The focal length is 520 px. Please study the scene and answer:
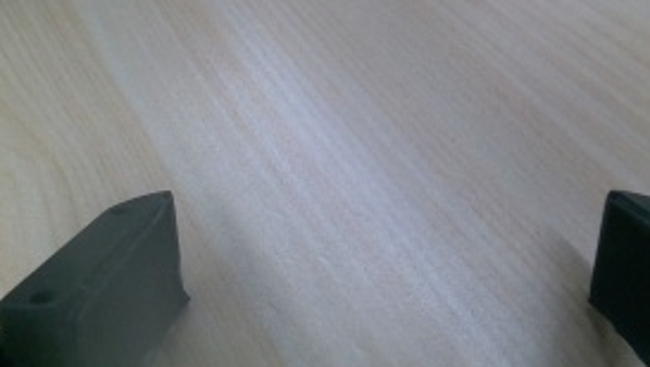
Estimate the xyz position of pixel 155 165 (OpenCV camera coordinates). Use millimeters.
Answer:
(-39, -4, 120)

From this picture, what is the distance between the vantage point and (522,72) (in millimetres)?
130

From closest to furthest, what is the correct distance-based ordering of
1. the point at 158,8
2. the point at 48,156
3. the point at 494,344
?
the point at 494,344, the point at 48,156, the point at 158,8

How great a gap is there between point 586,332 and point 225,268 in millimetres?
73

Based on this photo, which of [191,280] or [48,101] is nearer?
[191,280]

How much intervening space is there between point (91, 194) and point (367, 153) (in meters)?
0.06

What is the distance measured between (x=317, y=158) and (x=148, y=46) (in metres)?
0.06

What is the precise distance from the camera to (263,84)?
0.427ft

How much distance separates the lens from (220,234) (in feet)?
0.36

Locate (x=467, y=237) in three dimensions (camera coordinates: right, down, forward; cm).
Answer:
(3.0, 1.1, 10.9)

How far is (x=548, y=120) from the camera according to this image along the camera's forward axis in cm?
12.3

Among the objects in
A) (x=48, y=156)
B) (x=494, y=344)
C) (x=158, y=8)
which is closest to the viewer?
(x=494, y=344)

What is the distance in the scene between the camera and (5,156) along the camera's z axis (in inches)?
4.79

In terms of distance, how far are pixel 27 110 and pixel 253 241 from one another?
67mm

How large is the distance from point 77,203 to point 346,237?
60mm

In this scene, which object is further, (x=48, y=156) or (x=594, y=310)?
(x=48, y=156)

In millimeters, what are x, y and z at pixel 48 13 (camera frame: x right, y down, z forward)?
(-75, -47, 144)

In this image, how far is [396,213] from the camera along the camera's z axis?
11.2 centimetres

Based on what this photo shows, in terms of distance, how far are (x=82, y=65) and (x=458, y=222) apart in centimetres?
10.1

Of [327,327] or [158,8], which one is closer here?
[327,327]

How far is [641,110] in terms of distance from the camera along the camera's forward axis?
12.3 cm

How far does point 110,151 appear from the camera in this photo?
0.400ft

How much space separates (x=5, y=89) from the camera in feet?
0.43
